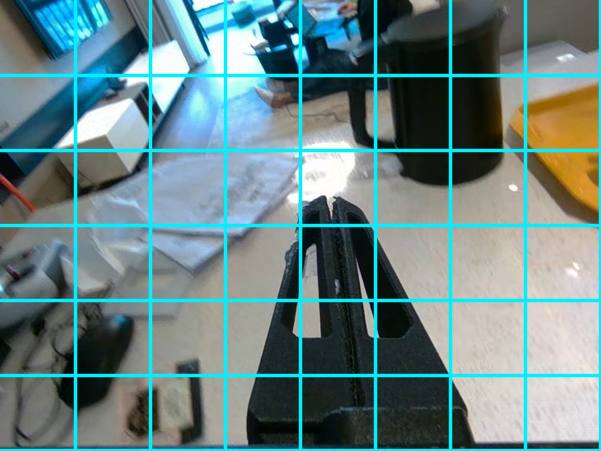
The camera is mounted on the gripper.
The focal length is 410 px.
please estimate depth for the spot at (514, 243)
44 cm or so.
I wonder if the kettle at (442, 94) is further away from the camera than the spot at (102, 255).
No.
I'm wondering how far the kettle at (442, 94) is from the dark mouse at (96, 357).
I'd say 49 cm.
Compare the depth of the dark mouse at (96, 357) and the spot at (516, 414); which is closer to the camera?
The spot at (516, 414) is in front.
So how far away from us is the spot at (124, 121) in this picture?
I'd estimate 281 cm.
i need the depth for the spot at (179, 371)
About 43 cm.
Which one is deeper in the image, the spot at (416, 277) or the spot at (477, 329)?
I think the spot at (416, 277).
